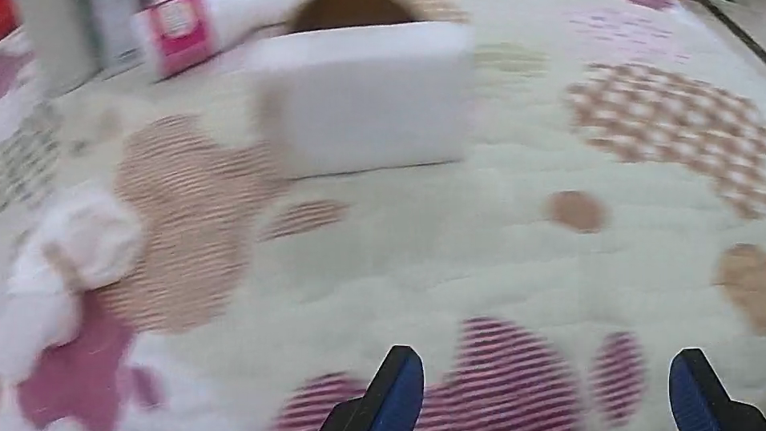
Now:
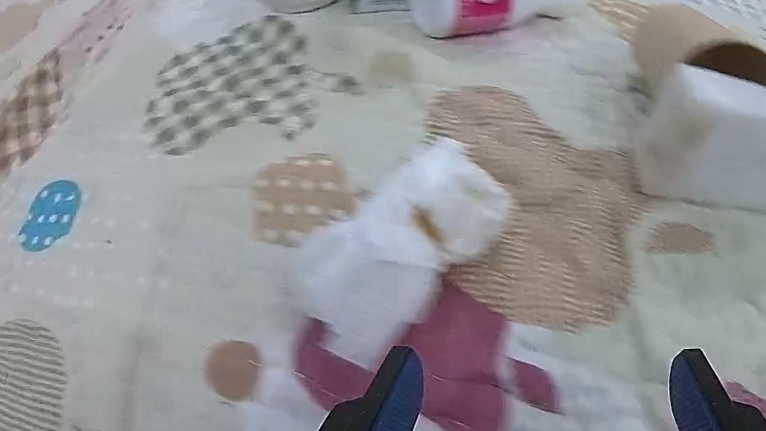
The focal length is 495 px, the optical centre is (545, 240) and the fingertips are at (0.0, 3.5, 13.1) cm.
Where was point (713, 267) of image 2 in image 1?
[336, 241]
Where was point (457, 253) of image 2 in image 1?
[90, 278]
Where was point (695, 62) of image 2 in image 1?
[298, 28]
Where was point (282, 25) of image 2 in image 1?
[47, 108]
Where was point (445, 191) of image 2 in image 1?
[68, 226]
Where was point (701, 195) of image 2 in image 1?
[333, 164]
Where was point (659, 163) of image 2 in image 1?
[278, 143]
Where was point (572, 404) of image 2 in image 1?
[170, 404]
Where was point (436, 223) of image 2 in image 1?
[65, 256]
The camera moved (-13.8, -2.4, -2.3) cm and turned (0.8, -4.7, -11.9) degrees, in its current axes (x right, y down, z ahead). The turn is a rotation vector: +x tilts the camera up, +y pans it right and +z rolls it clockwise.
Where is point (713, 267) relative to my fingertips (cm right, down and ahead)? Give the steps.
Same point in image 1: (336, 241)
Lens distortion: small
With the camera's turn undone = (336, 241) rotated by (-0.8, 4.7, 11.9) degrees = (386, 210)
Parallax in x = 386 - 713 = -327 px
Pixels from centre = 386 - 545 = -159 px
Depth = (focal length × move right - pixels from centre × move ahead) / parallax = (495 × (-13.8) - (-159) × (-2.3)) / (-327) = (-6831 - 365.7) / (-327) = -7196.7 / (-327) = 22.0 cm
Right of the camera ≈ 7.8 cm
Down from the camera ≈ 1.2 cm
Offset = (right, down, depth) - fingertips = (7.8, 1.2, 22.0) - (0.0, 3.5, 13.1) = (7.8, -2.3, 8.9) cm
Is that point where the fingertips would close? no
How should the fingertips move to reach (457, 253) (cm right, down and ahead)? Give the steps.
Same point in image 1: (90, 278)
Lens distortion: too large to triangulate
Estimated depth ≈ 17.4 cm
Right of the camera = (x - centre x) × depth / focal length = (457 - 545) × 17.4 / 495 = -3.1 cm
Down from the camera = (y - centre y) × depth / focal length = (253 - 240) × 17.4 / 495 = 0.5 cm
Offset = (right, down, depth) - fingertips = (-3.1, 0.5, 17.4) - (0.0, 3.5, 13.1) = (-3.1, -3.0, 4.3) cm
Is that point where the fingertips would close? no
